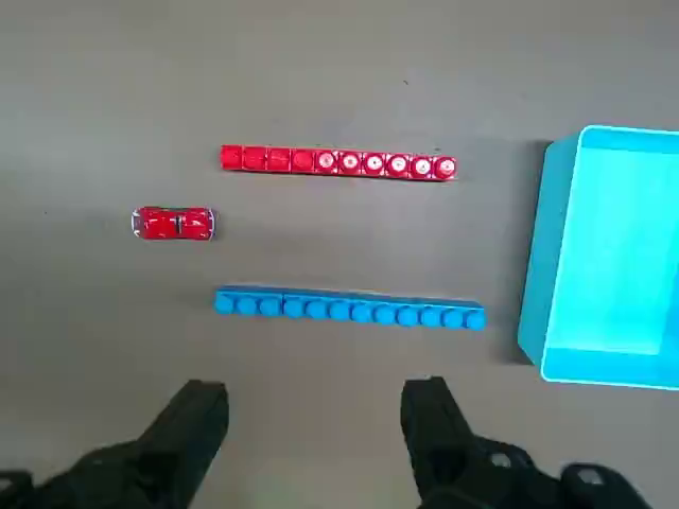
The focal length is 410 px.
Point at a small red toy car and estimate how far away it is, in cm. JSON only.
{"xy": [173, 224], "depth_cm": 56.1}
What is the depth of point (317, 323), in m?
0.62
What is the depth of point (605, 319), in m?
0.61
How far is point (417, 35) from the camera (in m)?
0.55
